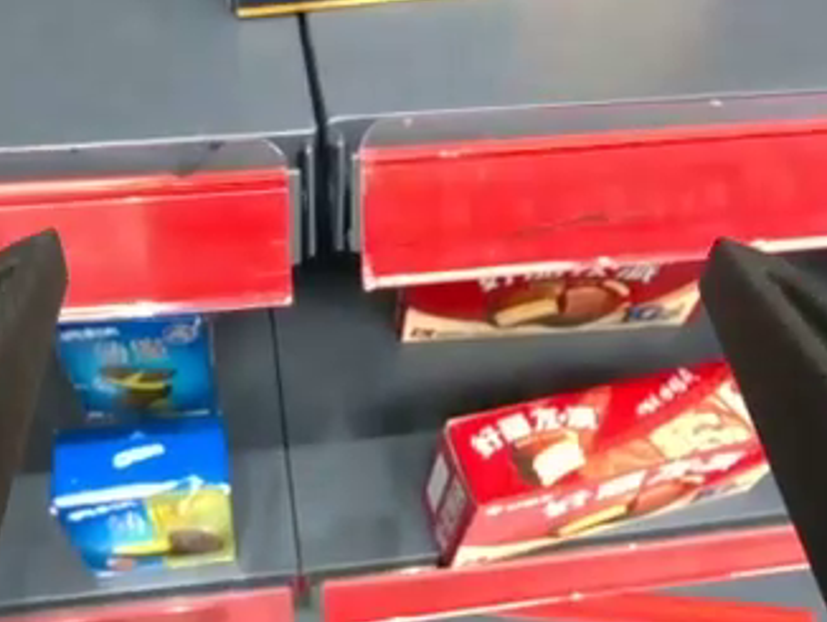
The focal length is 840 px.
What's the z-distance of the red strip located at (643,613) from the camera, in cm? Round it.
Estimated at 60 cm.
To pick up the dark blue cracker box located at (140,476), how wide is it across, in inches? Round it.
That'd be about 4 in.
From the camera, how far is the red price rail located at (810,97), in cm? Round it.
23 cm.
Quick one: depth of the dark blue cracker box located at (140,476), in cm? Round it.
I'd estimate 45 cm.
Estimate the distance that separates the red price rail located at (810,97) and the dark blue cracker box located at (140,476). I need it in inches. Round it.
I get 14 in.
